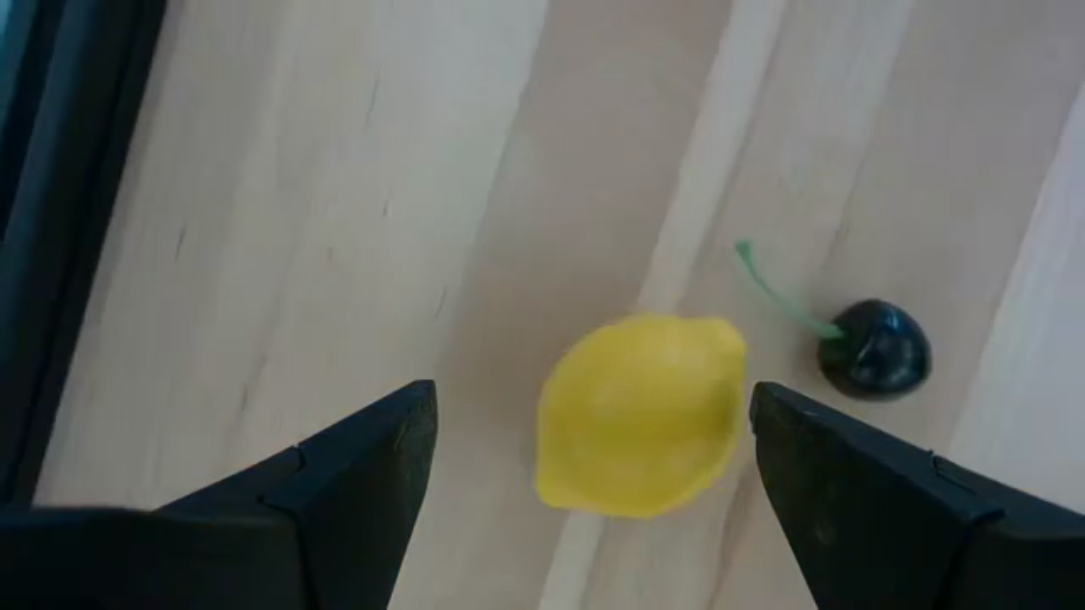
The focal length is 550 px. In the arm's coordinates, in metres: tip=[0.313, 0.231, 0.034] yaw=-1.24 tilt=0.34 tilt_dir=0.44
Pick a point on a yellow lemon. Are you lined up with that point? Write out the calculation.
Yellow lemon: pixel (641, 415)
Where the gripper would land: (595, 398)
Offset right in the picture ≈ 0.010 m
Offset up in the picture ≈ -0.004 m
Picture right, in the arm's axes = (cos(yaw), sin(yaw)) = (cos(-1.24), sin(-1.24)) = (0.325, -0.946)
Picture up, in the arm's axes = (-sin(yaw), cos(yaw)) = (0.946, 0.325)
Move = offset right × picture right + offset up × picture up = 0.010 × (0.325, -0.946) + (-0.004) × (0.946, 0.325) = (-0.001, -0.011) m
New position = tip + move = (0.313, 0.231) + (-0.001, -0.011) = (0.312, 0.220) m
Length of the move = √((-0.001)² + (-0.011)²) = 0.011 m
Lined up (within 0.02 m)? 0.011 < 0.02, so yes
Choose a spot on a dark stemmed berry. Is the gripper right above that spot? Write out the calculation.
Dark stemmed berry: pixel (877, 344)
Where the gripper would land: (595, 398)
Offset right in the picture ≈ 0.072 m
Offset up in the picture ≈ 0.010 m
Picture right, in the arm's axes = (cos(yaw), sin(yaw)) = (cos(-1.24), sin(-1.24)) = (0.325, -0.946)
Picture up, in the arm's axes = (-sin(yaw), cos(yaw)) = (0.946, 0.325)
Move = offset right × picture right + offset up × picture up = 0.072 × (0.325, -0.946) + 0.010 × (0.946, 0.325) = (0.033, -0.065) m
New position = tip + move = (0.313, 0.231) + (0.033, -0.065) = (0.346, 0.166) m
Length of the move = √(0.033² + (-0.065)²) = 0.073 m
Lined up (within 0.02 m)? 0.073 ≥ 0.02, so no
